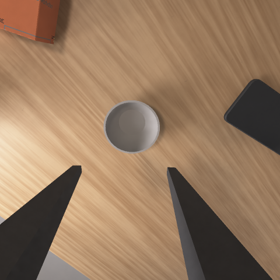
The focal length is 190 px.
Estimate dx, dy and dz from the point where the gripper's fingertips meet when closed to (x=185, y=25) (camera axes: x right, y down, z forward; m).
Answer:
(0.077, -0.187, 0.108)

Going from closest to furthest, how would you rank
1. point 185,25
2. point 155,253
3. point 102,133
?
point 185,25 < point 102,133 < point 155,253

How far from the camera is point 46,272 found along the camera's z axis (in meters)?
1.443

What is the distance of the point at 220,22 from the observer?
0.272 meters

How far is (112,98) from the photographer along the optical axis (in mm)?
310

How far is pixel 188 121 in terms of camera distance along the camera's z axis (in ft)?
1.072

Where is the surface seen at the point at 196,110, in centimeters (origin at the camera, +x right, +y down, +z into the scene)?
(9.4, -5.0, 32.0)

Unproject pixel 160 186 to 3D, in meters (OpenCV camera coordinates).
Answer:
(0.040, 0.091, 0.377)

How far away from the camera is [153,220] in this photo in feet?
1.346

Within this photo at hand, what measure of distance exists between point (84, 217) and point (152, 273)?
0.234 meters

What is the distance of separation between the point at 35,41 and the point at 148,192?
1.037 ft

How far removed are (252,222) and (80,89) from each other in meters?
0.439

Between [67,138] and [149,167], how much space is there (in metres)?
0.155

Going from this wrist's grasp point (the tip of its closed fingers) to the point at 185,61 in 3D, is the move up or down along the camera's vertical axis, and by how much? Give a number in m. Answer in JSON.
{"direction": "up", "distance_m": 0.143}

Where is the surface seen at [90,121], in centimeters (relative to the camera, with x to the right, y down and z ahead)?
(-8.4, -3.2, 32.4)

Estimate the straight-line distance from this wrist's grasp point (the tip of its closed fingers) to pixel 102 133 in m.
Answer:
0.180

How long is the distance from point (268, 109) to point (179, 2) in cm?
21.3

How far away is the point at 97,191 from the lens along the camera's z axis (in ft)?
1.244

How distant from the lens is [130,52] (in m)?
0.285

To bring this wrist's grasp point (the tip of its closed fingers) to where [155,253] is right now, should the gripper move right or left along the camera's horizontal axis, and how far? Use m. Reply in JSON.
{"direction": "right", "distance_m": 0.050}

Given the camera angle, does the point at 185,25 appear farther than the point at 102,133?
No

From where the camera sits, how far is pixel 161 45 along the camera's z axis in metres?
0.282

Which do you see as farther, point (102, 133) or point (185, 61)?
point (102, 133)

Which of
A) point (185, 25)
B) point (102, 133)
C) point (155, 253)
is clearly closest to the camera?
point (185, 25)

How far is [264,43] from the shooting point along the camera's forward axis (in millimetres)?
283

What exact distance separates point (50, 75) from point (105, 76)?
8.6 centimetres
